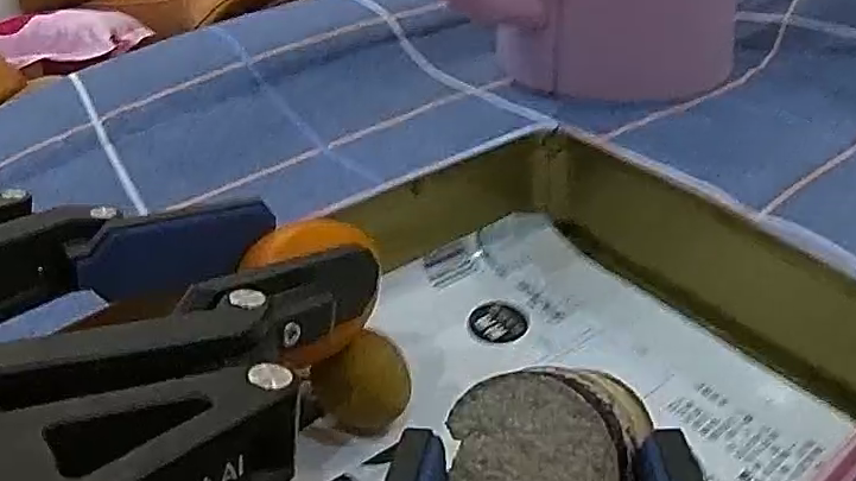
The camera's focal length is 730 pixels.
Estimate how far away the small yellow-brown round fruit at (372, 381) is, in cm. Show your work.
Actual size ~ 2.5 cm
Edges: (327, 414), (403, 359)
Size in pixels = sqrt((403 - 327)**2 + (414 - 359)**2) = 94 px
Distance from the camera = focal length * actual size / size in pixels = 730 * 2.5 / 94 = 19.4 cm
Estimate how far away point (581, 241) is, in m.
0.261
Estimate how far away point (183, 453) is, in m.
0.082
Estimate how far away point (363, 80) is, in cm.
38.4
